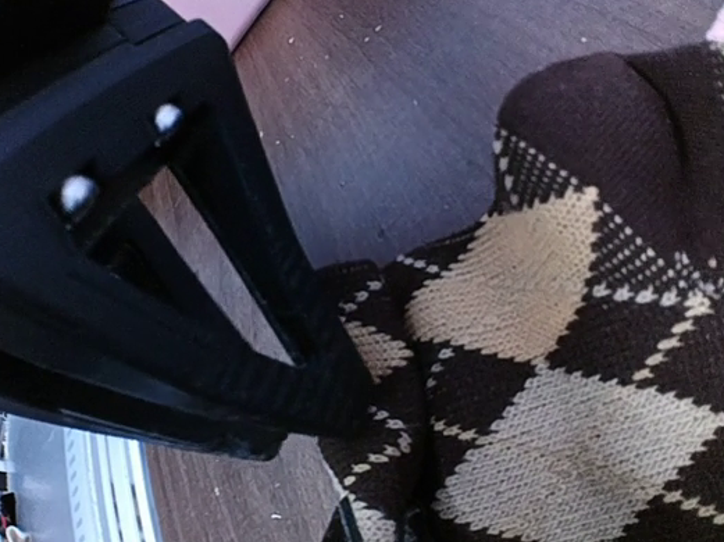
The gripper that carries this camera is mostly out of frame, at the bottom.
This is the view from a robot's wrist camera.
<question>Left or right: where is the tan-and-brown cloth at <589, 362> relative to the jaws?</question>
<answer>right</answer>
